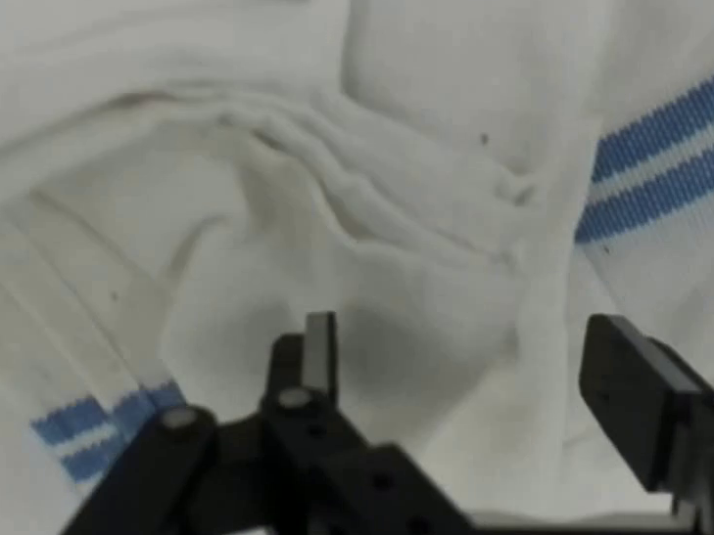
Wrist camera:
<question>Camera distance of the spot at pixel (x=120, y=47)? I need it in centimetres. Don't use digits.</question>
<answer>fifteen centimetres</answer>
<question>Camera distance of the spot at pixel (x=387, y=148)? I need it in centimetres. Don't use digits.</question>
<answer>sixteen centimetres</answer>
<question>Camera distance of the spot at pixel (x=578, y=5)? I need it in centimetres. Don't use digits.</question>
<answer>sixteen centimetres</answer>
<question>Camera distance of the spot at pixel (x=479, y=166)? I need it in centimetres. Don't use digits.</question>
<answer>seventeen centimetres</answer>
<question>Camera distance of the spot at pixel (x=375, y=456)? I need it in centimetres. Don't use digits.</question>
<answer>ten centimetres</answer>
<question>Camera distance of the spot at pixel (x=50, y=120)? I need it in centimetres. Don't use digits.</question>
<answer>fifteen centimetres</answer>
